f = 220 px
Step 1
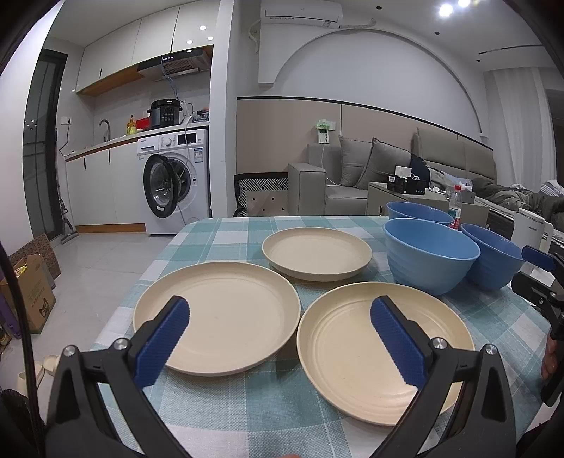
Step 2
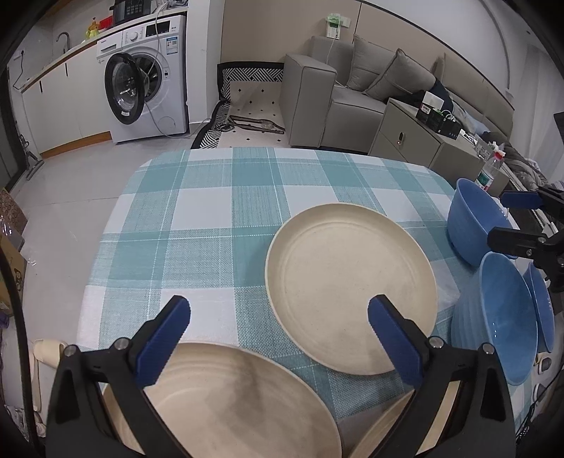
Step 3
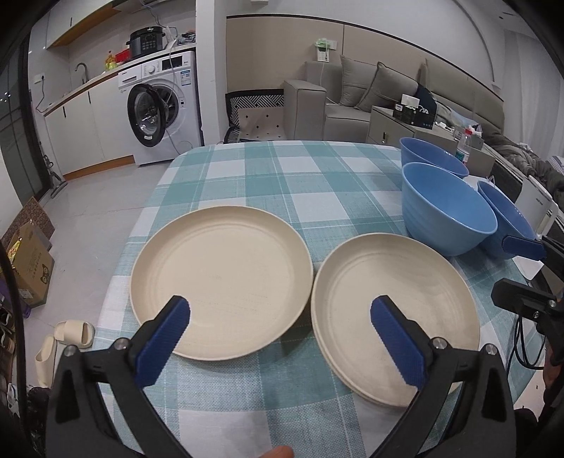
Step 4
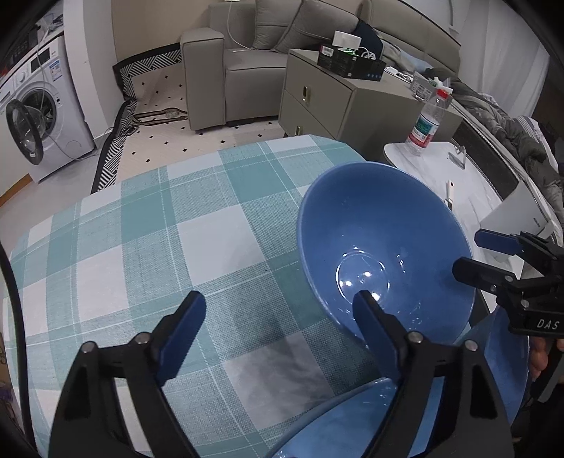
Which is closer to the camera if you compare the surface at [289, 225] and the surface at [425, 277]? The nearer one is the surface at [425, 277].
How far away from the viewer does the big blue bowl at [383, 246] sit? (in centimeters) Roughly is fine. Around 21 cm.
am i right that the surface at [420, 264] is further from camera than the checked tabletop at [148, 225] nope
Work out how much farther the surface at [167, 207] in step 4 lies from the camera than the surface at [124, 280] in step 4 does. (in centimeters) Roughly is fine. 5 cm behind.
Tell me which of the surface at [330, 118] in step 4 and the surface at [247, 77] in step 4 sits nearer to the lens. The surface at [330, 118] in step 4 is nearer the lens.
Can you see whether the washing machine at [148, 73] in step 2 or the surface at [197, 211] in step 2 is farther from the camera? The washing machine at [148, 73] in step 2 is more distant.
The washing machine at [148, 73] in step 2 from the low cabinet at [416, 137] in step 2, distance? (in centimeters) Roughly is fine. It comes to 143 cm.
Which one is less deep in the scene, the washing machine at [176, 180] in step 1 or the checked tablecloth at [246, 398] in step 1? The checked tablecloth sits closer.
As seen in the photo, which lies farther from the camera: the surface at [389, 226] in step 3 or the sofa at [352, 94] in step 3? That's the sofa at [352, 94] in step 3.
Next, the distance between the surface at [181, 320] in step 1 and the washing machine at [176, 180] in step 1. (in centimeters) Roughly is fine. They're about 142 cm apart.
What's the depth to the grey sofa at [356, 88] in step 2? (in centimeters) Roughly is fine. Around 126 cm.
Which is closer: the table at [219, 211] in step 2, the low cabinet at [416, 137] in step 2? The table sits closer.
